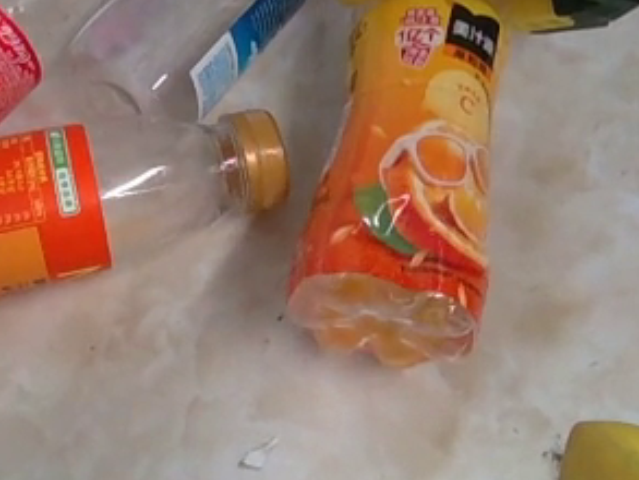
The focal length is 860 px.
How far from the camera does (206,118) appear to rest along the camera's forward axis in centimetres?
38.0

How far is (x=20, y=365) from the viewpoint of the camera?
318mm

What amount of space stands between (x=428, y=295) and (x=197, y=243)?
0.384 ft

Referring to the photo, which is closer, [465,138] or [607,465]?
[607,465]

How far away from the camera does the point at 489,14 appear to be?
1.026 feet

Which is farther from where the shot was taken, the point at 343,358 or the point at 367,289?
the point at 343,358

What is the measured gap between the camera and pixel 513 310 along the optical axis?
1.106 feet

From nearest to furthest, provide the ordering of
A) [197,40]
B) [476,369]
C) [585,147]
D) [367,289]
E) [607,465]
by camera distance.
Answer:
[607,465]
[367,289]
[476,369]
[197,40]
[585,147]

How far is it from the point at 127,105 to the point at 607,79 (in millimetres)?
216

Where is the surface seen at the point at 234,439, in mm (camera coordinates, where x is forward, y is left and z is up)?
(308, 30, -69)

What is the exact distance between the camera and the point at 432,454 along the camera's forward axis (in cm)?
30.7

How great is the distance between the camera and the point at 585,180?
369 millimetres

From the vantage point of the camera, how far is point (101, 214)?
29.8 centimetres

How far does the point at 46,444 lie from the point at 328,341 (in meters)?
0.106

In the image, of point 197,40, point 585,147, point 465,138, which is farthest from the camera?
point 585,147

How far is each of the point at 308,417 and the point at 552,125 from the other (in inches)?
6.70

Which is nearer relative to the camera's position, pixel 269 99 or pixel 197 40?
pixel 197 40

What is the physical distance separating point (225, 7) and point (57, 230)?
4.89 inches

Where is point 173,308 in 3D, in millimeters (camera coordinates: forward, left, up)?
(333, 57, -26)

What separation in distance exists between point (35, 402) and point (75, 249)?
0.059 metres

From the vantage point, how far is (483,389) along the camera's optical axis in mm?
320

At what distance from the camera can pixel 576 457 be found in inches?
3.80

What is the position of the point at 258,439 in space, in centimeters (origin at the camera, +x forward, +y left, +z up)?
(30.8, 2.2, -6.9)
